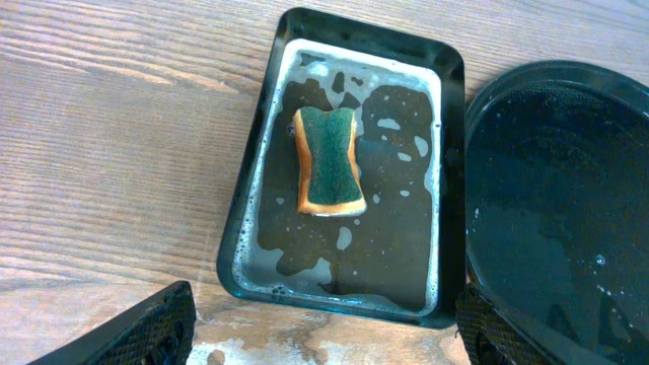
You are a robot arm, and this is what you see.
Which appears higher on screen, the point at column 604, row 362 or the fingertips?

the fingertips

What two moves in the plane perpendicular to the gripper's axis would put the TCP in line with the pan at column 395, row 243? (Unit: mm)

right 60 millimeters, then down 102 millimeters

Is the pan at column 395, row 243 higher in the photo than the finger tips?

yes

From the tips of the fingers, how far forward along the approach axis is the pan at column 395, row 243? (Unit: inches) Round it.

about 6 inches

